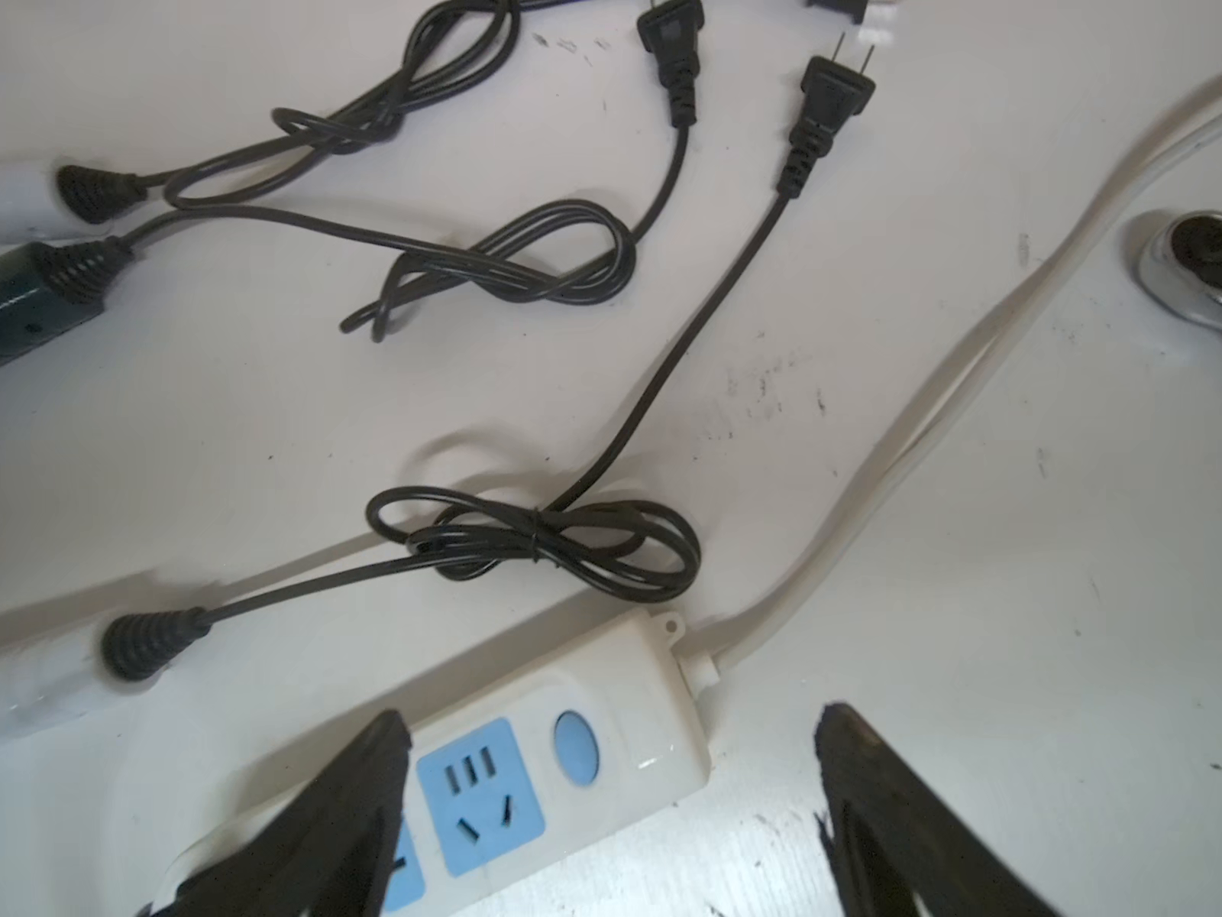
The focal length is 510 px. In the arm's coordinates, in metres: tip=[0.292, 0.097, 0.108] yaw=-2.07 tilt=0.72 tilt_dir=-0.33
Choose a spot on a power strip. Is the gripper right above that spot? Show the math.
Power strip: pixel (564, 753)
Going straight down, the gripper lands at: (640, 676)
Error right in the image ≈ -0.024 m
Error up in the image ≈ -0.022 m
Image right, in the arm's axes = (cos(yaw), sin(yaw)) = (cos(-2.07), sin(-2.07)) = (-0.479, -0.878)
Image up, in the arm's axes = (-sin(yaw), cos(yaw)) = (0.878, -0.479)
Move = error right * image right + error up * image up = -0.024 * (-0.479, -0.878) + (-0.022) * (0.878, -0.479) = (-0.008, 0.032) m
Goal = tip + move = (0.292, 0.097) + (-0.008, 0.032) = (0.284, 0.129) m
Distance to move = sqrt((-0.008)^2 + 0.032^2) = 0.033 m
Lined up (within 0.02 m)? 0.033 >= 0.02, so no
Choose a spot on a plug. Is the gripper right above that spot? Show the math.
Plug: pixel (839, 90)
Going straight down, the gripper lands at: (640, 676)
Error right in the image ≈ 0.083 m
Error up in the image ≈ 0.207 m
Image right, in the arm's axes = (cos(yaw), sin(yaw)) = (cos(-2.07), sin(-2.07)) = (-0.479, -0.878)
Image up, in the arm's axes = (-sin(yaw), cos(yaw)) = (0.878, -0.479)
Move = error right * image right + error up * image up = 0.083 * (-0.479, -0.878) + 0.207 * (0.878, -0.479) = (0.142, -0.172) m
Goal = tip + move = (0.292, 0.097) + (0.142, -0.172) = (0.434, -0.075) m
Distance to move = sqrt(0.142^2 + (-0.172)^2) = 0.223 m
Lined up (within 0.02 m)? 0.223 >= 0.02, so no
